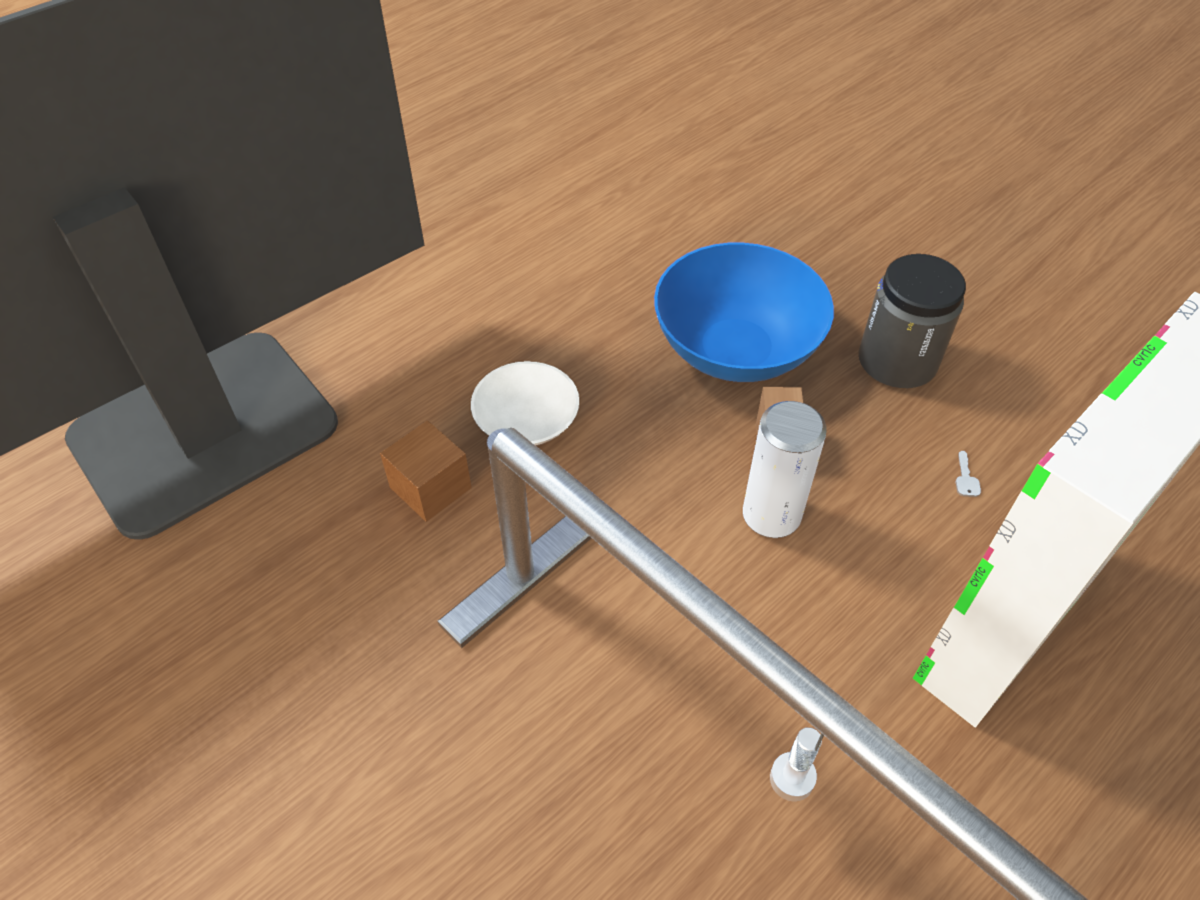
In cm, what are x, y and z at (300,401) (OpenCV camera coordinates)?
(-29.3, -4.7, 97.9)

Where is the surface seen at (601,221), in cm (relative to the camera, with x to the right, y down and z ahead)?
(0.2, -26.4, 115.7)

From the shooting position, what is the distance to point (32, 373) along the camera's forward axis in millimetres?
806

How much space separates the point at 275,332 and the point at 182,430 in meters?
0.18

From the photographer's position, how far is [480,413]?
0.96 metres

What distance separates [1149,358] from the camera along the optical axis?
0.63m

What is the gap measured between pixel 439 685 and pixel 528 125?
75.8cm

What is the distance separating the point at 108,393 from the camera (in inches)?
34.07

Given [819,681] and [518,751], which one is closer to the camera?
[819,681]

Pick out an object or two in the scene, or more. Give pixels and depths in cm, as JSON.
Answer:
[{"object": "bolt", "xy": [796, 767], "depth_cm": 66.2}, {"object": "key", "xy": [966, 480], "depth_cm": 93.0}]

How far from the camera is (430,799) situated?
755 mm

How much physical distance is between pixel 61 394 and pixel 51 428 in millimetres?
36

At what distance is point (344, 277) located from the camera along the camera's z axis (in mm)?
954

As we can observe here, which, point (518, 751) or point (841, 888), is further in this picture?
point (518, 751)

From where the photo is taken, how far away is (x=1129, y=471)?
576mm

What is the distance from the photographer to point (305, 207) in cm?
87.4

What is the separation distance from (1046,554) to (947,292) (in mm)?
372

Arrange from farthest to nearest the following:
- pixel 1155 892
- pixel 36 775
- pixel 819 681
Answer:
pixel 36 775 → pixel 1155 892 → pixel 819 681
